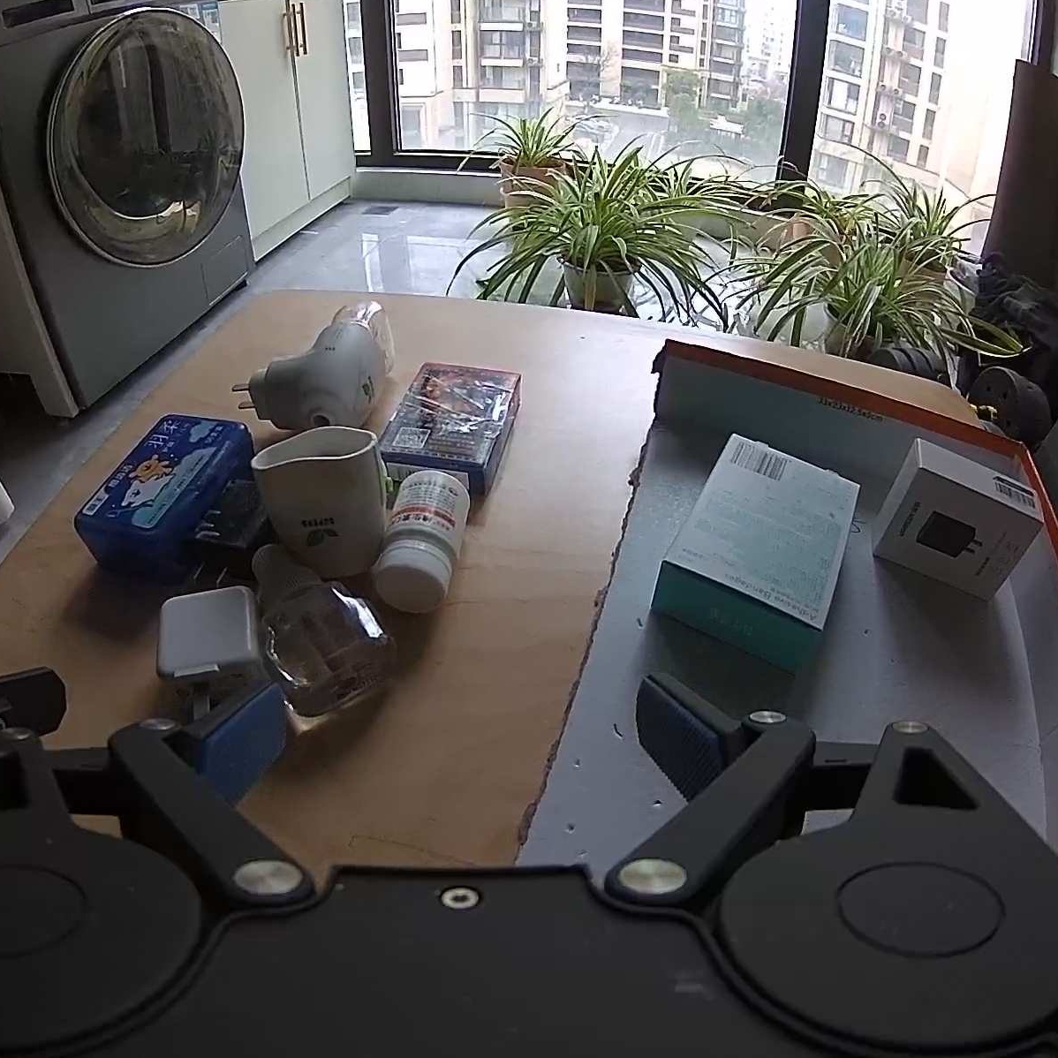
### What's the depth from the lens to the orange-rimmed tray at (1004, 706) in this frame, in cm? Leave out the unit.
21.4

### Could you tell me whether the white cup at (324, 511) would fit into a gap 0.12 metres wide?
Yes.

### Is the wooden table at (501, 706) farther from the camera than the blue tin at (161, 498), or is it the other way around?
blue tin

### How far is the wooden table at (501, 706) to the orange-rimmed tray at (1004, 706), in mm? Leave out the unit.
232

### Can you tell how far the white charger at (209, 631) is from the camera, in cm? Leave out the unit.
23.4

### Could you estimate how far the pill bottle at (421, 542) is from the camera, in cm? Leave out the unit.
26.3

